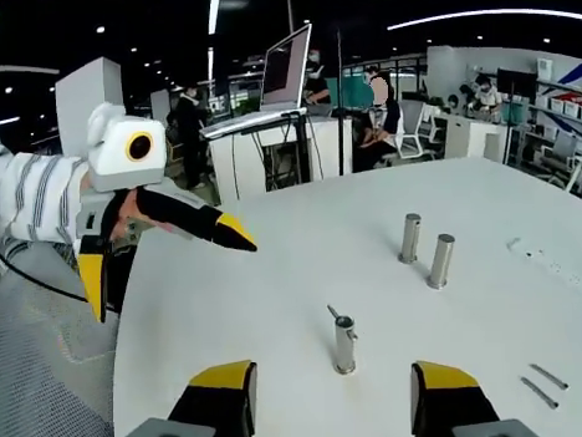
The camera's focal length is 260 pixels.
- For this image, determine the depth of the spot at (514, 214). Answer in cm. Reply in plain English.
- The spot at (514, 214) lies at roughly 41 cm from the camera.
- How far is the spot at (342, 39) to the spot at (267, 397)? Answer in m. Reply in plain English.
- The direct distance between the spot at (342, 39) and the spot at (267, 397) works out to 2.12 m.
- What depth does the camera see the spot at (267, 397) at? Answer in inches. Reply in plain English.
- Measured from the camera, the spot at (267, 397) is 7 in away.
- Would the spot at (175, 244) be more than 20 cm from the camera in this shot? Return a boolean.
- true
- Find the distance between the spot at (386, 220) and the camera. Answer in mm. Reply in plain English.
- The spot at (386, 220) sits 436 mm from the camera.
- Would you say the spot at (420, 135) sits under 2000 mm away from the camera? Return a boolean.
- false
